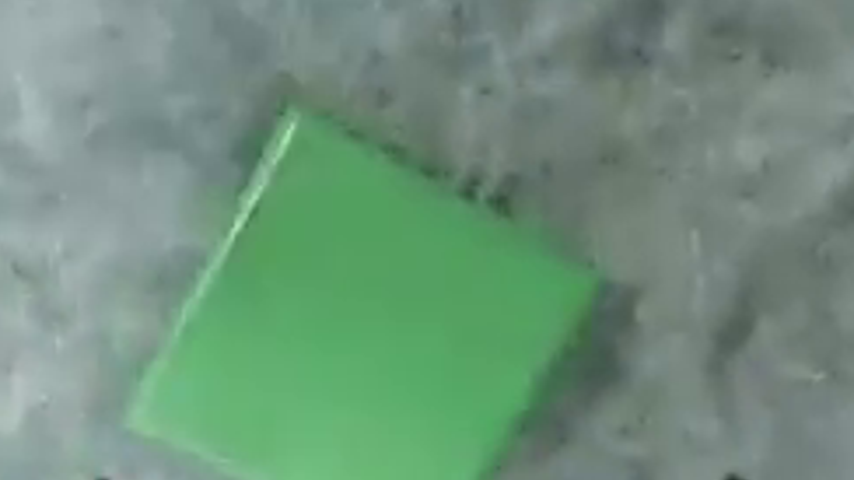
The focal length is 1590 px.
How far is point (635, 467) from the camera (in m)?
0.15
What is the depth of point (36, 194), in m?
0.14
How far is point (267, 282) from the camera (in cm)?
13.9
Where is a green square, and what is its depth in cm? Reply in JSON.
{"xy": [365, 338], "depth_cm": 14.0}
